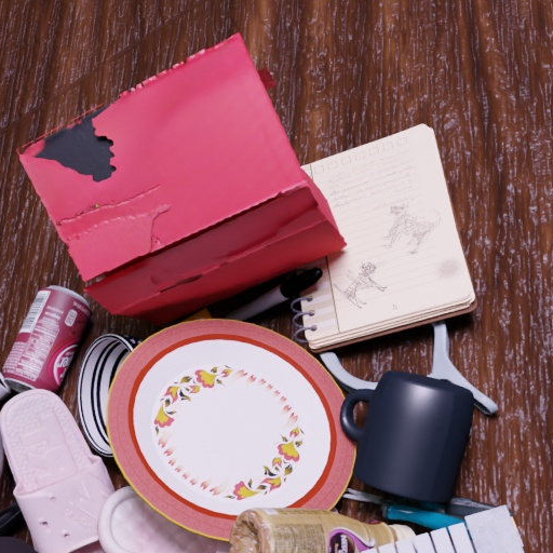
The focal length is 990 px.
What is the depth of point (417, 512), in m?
0.839
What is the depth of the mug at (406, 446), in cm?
85.6
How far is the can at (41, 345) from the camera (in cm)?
106.1
